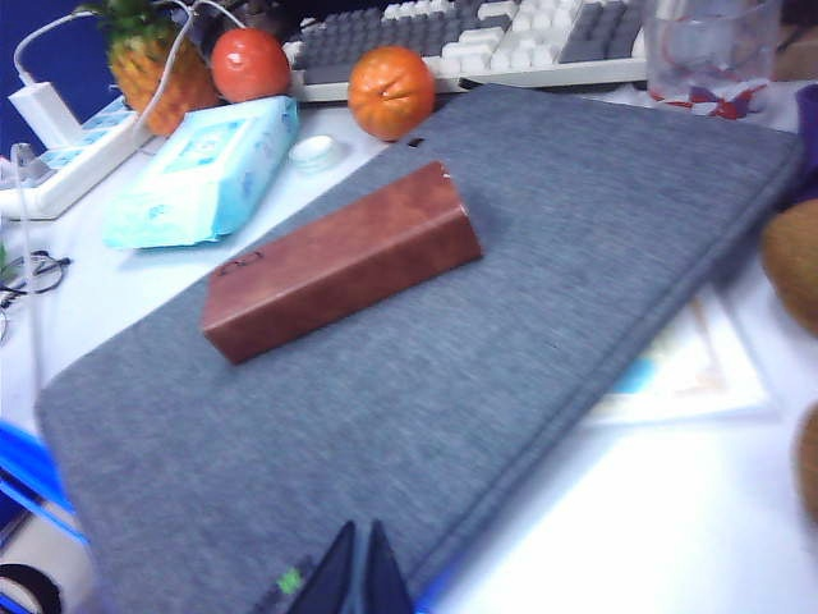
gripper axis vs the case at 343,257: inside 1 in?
no
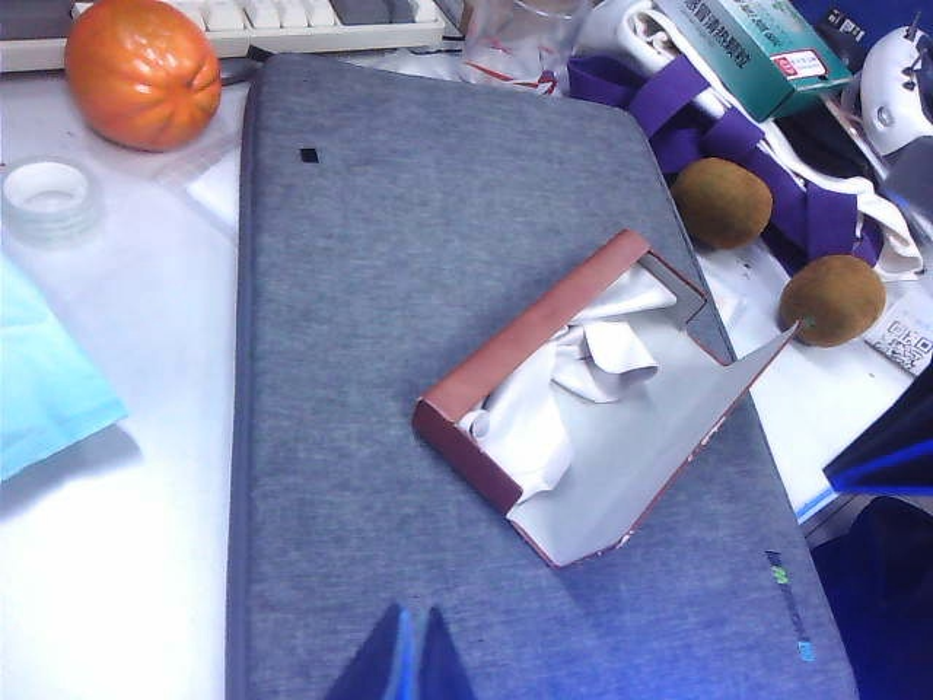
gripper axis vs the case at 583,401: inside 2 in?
no
